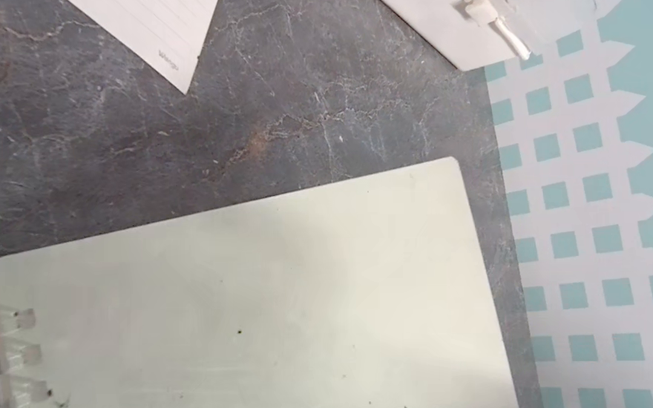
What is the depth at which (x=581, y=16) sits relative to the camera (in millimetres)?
429

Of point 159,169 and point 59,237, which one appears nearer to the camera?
point 59,237

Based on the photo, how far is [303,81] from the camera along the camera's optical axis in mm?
291

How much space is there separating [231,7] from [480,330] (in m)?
0.186

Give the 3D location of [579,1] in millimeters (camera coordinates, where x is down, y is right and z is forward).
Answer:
(-160, 214, 411)

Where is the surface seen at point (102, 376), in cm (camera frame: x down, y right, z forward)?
(4.9, -6.8, 15.4)

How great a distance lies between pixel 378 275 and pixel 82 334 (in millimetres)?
94

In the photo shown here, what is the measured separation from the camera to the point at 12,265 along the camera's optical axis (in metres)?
0.150

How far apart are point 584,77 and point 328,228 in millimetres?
576

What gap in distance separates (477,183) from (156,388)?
41.8 centimetres

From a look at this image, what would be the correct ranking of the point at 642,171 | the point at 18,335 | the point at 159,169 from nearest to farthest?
the point at 18,335 < the point at 159,169 < the point at 642,171

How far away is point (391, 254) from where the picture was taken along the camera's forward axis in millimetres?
168

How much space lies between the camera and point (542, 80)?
2.124 ft

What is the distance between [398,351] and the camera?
164 mm

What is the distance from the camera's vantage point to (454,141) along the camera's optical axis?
47.6 cm

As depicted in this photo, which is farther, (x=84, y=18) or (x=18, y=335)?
(x=84, y=18)

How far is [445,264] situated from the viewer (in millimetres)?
170

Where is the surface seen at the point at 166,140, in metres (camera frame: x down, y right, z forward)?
(-0.025, -0.065, 0.205)

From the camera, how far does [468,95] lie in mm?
538

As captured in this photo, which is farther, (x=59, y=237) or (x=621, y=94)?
(x=621, y=94)

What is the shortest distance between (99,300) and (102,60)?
86 mm

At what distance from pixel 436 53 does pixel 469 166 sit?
11.0cm

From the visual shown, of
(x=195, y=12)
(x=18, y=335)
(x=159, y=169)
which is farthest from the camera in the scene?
(x=195, y=12)
